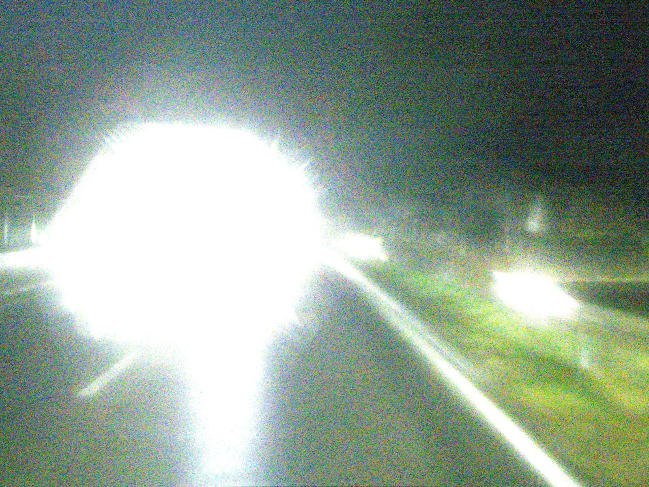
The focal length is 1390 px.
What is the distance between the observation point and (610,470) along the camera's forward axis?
8615 millimetres

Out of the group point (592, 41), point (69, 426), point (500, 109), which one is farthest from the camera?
point (500, 109)

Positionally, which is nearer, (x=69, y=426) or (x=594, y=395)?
(x=69, y=426)

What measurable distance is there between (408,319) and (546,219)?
3924 millimetres

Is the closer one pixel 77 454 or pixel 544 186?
pixel 77 454

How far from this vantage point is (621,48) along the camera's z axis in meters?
32.0

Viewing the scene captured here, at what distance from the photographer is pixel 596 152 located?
26178mm

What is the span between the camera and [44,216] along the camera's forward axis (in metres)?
39.0

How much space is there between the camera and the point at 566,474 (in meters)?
8.43

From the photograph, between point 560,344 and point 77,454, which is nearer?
point 77,454

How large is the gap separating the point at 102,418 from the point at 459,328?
319 inches

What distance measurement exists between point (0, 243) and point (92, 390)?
2159 cm

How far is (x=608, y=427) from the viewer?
32.8ft

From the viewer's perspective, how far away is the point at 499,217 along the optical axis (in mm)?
23057

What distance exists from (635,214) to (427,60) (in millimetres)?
52390

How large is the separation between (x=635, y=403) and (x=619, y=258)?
6.30 m

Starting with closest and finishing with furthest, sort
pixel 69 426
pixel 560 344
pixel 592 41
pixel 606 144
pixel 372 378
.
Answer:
1. pixel 69 426
2. pixel 372 378
3. pixel 560 344
4. pixel 606 144
5. pixel 592 41

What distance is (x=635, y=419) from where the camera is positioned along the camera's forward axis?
10632mm

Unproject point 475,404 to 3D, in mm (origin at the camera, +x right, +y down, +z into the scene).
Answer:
(1281, 1356, 11807)

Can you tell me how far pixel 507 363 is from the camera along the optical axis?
1366 centimetres

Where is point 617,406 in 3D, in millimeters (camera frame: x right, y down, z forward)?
(2470, 1361, 11726)

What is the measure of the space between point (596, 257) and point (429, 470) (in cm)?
916

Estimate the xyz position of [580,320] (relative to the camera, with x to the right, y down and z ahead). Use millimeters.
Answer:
(3098, 925, 16802)
